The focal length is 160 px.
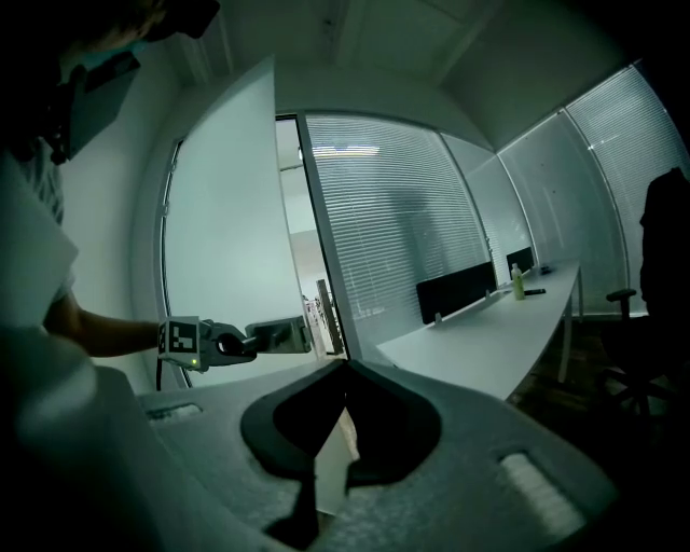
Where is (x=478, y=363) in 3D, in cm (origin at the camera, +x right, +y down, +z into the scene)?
(40.2, 27.5, 38.6)

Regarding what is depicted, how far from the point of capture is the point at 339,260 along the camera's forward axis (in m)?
0.80

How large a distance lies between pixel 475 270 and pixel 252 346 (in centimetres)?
128.3

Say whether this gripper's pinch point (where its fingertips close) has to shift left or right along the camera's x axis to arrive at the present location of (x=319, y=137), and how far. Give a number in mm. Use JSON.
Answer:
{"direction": "left", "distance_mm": 173}

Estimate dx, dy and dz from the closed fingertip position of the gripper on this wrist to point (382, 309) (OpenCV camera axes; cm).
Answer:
(18.5, 12.9, 71.6)

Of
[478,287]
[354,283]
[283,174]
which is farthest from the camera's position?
[283,174]

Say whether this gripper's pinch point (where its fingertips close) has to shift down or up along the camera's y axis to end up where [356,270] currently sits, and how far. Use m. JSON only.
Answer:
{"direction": "up", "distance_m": 0.077}

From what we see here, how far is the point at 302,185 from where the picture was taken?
2.62 m

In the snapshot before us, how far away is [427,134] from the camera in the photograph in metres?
1.09

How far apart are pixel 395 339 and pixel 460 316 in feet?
1.37

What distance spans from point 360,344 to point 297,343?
54.2 centimetres

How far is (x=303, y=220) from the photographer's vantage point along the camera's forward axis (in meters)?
2.57

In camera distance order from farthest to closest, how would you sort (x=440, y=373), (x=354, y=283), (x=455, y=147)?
(x=455, y=147)
(x=354, y=283)
(x=440, y=373)

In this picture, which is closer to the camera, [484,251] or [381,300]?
[381,300]

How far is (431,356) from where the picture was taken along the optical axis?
538mm

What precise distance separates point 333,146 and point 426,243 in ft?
2.76

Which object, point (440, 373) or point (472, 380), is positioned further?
point (440, 373)

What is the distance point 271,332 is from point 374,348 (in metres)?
0.61

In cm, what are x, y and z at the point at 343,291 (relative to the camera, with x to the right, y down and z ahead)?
(-2.1, 8.0, 77.0)

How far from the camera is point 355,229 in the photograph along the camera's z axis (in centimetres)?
83.8

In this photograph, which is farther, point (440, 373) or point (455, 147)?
point (455, 147)

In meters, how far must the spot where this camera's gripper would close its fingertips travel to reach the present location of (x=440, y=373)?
0.50

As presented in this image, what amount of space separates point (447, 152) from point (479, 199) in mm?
505

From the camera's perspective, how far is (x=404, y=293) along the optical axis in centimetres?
86.3

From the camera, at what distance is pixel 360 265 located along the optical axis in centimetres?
82.4

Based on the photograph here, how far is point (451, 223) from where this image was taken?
1005mm

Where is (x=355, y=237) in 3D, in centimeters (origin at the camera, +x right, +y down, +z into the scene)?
(3.8, -19.3, 83.3)
